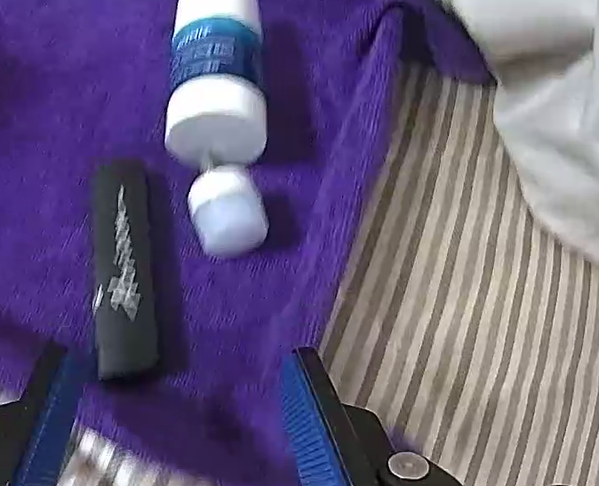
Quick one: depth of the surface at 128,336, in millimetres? around 162 millimetres
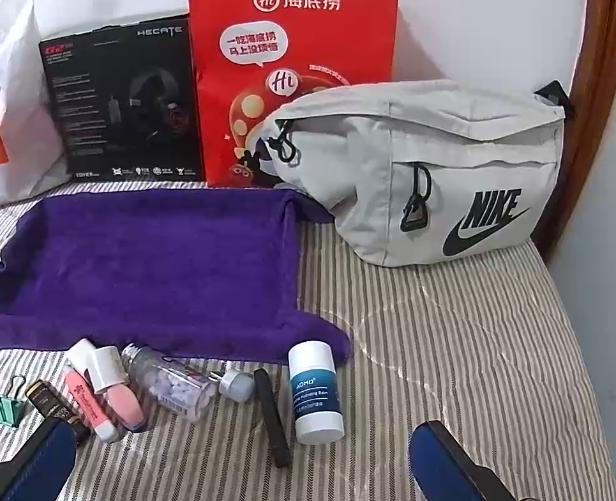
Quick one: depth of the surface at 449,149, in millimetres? around 379 millimetres
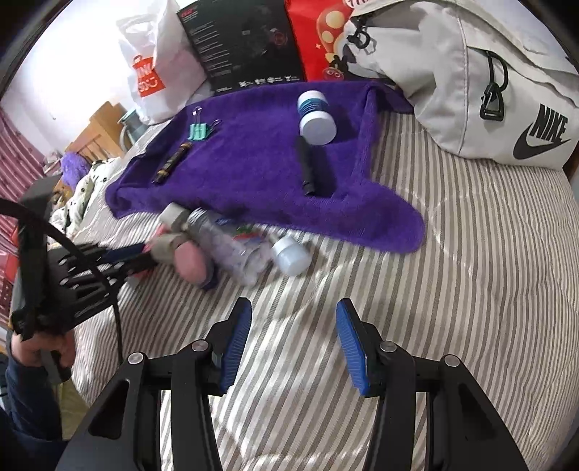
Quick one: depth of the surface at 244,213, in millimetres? around 179 millimetres
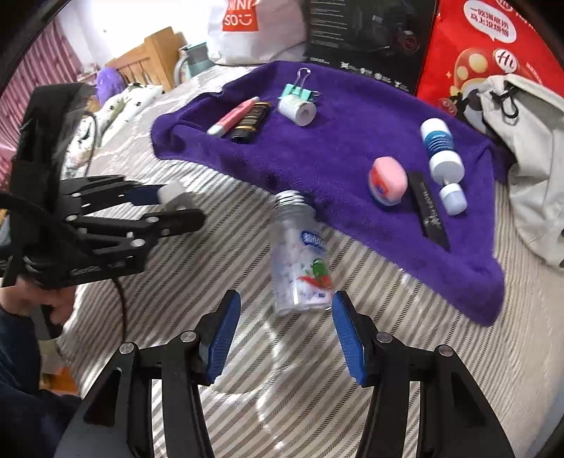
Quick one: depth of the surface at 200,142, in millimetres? around 184 millimetres
